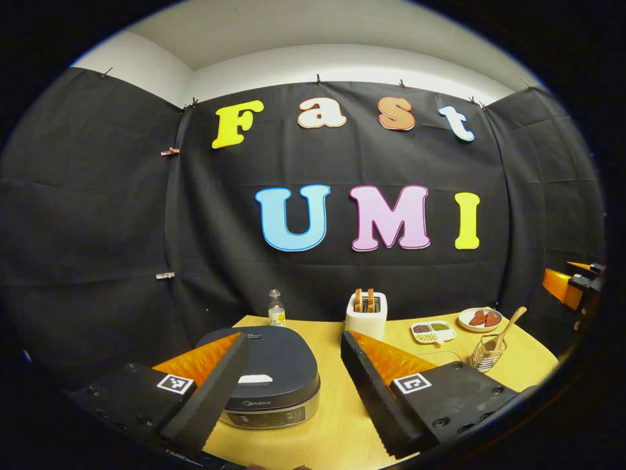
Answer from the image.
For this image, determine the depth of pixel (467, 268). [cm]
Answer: 67.6 centimeters
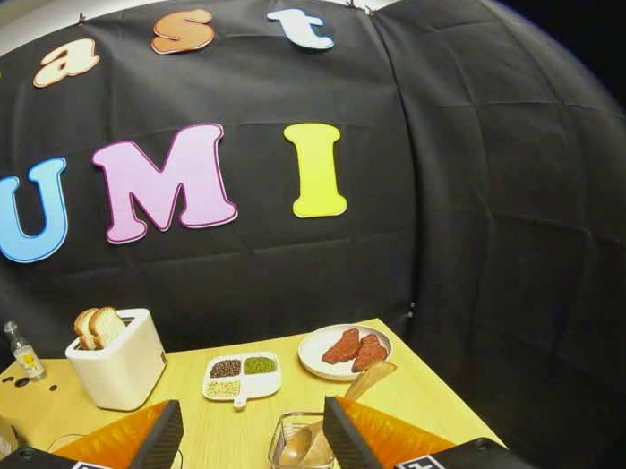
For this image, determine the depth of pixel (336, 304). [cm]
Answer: 89.8 centimeters
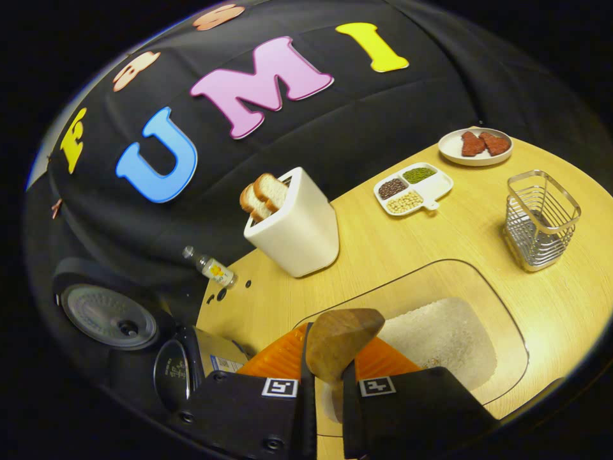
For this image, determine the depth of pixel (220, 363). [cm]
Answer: 21.3 centimeters
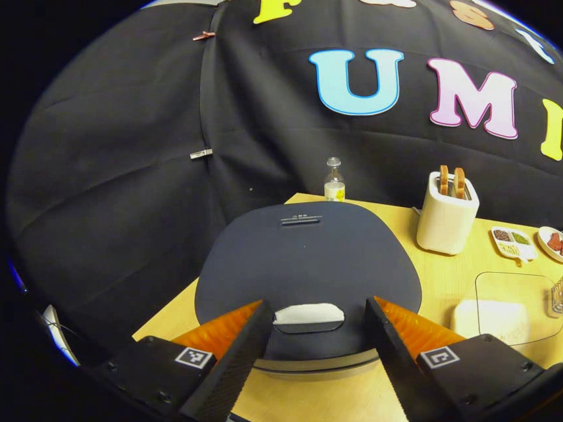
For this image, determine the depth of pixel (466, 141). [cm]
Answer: 44.1 centimeters
